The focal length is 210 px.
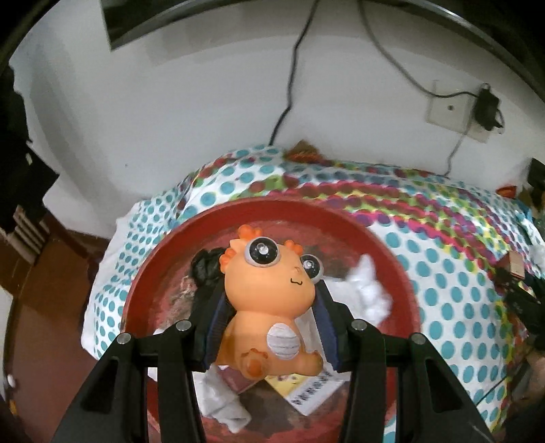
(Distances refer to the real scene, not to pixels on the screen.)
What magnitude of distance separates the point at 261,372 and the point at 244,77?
0.385m

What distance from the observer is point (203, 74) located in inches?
11.11

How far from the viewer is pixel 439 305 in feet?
0.630

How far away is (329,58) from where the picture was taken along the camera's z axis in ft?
0.761

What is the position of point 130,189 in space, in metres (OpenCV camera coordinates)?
(-0.476, -0.140, 0.584)

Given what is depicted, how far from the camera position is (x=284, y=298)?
3.58 inches

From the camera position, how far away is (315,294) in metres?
0.103

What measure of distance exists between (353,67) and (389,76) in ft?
0.199

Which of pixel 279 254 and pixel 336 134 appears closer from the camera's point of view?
pixel 279 254

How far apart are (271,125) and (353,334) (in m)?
0.372

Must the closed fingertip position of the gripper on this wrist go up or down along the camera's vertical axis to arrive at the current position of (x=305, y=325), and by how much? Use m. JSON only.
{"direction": "down", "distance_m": 0.027}

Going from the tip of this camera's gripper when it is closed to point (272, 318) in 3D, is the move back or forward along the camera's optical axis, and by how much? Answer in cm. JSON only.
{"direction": "back", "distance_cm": 4.0}

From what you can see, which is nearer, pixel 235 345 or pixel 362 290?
pixel 235 345

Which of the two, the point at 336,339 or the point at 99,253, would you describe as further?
the point at 99,253

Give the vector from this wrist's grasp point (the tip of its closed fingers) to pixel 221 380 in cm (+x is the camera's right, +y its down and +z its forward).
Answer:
(-4.5, 9.9, 1.9)

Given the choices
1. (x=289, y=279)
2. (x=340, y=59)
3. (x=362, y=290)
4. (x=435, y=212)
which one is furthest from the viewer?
(x=435, y=212)

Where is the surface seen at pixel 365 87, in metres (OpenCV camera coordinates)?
(0.152, -0.234, 0.256)

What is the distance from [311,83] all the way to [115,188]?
27.86 inches

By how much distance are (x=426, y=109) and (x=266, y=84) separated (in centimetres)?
28.5

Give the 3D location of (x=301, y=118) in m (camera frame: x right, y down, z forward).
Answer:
(0.054, -0.201, 0.332)

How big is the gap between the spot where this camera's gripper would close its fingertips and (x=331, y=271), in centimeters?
13.6

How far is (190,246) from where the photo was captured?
273mm

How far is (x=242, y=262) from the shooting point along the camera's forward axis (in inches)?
3.89

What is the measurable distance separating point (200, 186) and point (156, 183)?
0.977 ft

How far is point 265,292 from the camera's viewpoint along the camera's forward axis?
0.298 feet

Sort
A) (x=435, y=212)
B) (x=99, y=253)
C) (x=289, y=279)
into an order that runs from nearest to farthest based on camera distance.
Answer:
1. (x=289, y=279)
2. (x=435, y=212)
3. (x=99, y=253)

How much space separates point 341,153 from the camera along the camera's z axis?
0.372m
